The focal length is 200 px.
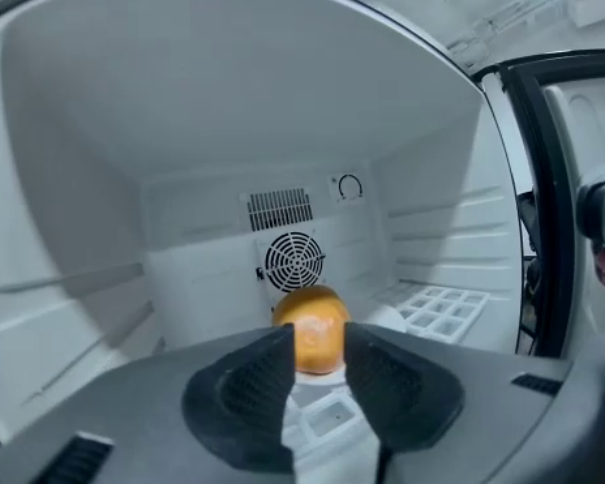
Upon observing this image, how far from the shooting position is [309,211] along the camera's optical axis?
276mm

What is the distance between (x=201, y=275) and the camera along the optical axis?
21.8 centimetres

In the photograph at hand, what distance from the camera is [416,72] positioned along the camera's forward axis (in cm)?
10.5

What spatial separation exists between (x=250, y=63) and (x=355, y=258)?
0.278 m

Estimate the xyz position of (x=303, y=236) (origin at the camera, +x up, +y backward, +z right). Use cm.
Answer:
(0.7, -26.5, 0.1)

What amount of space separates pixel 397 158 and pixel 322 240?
0.560ft

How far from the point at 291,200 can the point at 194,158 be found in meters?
0.132

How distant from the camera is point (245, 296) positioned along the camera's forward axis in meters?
0.239

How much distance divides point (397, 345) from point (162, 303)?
0.233m

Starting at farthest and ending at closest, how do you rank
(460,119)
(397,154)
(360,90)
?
(397,154) > (460,119) > (360,90)

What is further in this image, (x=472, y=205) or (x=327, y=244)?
(x=327, y=244)

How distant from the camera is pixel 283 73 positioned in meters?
0.098

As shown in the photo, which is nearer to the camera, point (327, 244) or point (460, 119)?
point (460, 119)

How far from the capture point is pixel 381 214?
32.1 cm

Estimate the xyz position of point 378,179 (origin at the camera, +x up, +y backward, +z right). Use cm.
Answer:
(10.6, -30.8, 12.9)

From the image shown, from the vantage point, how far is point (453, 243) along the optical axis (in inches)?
8.67

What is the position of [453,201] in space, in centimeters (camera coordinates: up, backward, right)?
(4.9, -20.7, 19.1)

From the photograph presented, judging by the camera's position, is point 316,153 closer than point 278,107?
No

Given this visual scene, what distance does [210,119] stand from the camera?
0.126m

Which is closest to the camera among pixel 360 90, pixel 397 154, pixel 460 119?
pixel 360 90

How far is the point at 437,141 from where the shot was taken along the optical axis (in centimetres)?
20.0

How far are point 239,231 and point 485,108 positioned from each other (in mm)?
326

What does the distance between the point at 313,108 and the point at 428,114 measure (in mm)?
132
